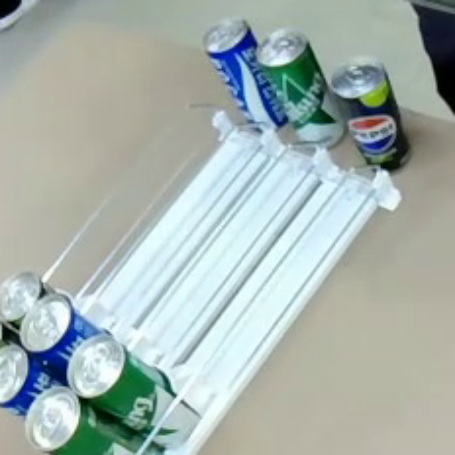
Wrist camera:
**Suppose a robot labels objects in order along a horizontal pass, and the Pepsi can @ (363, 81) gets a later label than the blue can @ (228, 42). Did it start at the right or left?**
left

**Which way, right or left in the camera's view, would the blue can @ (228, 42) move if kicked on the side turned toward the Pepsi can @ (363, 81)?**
left

